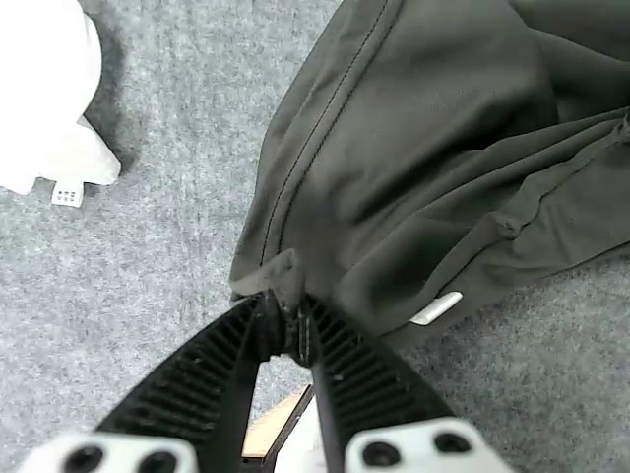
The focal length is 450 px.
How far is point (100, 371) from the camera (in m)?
0.26
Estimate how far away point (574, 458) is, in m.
0.23
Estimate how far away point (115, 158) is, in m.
0.22
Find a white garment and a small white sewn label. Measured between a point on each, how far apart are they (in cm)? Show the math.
White garment: pixel (51, 58), depth ≈ 20.7 cm
Small white sewn label: pixel (69, 192), depth ≈ 22.5 cm
Gap across the image ≈ 6.0 cm
Depth gap = 22.5 − 20.7 = 1.8 cm
Straight-line distance = √(gap across the image² + depth gap²) = √(6.0² + 1.8²) = 6.3 cm
